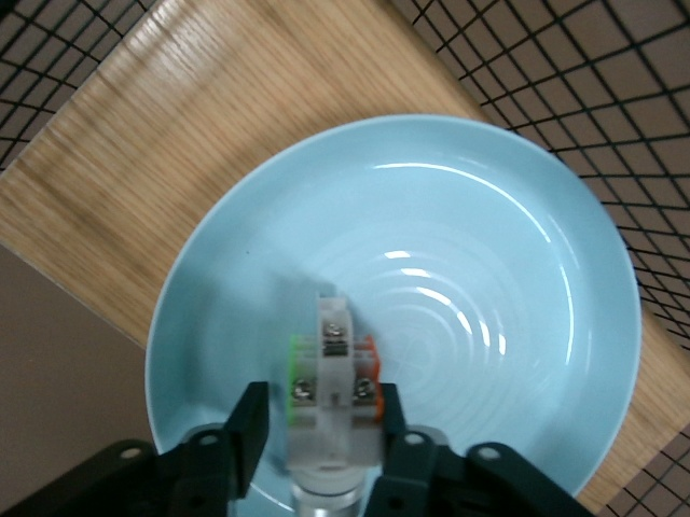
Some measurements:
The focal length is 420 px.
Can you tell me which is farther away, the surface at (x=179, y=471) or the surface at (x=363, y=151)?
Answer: the surface at (x=363, y=151)
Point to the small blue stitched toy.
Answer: small blue stitched toy not visible
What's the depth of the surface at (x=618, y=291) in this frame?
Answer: around 159 mm
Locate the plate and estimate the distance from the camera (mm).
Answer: (x=485, y=270), 164 mm
